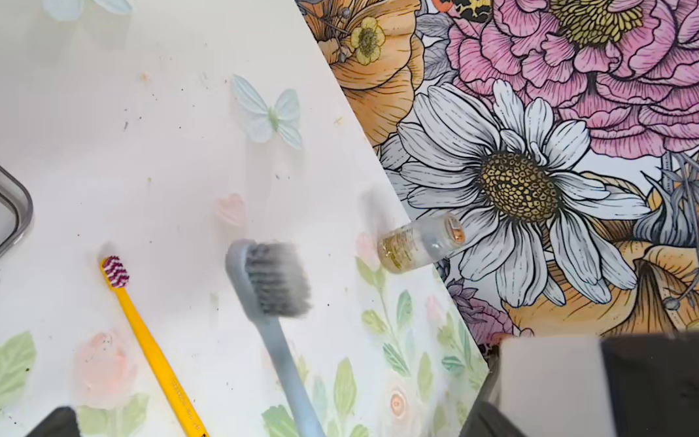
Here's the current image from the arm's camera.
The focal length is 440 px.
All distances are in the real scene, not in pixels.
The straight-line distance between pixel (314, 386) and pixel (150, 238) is 20.4 centimeters.
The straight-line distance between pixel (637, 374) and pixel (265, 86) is 49.6 centimeters.
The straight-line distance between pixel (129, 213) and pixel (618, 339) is 34.2 centimeters.
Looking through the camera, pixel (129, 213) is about 34.5 centimeters away.
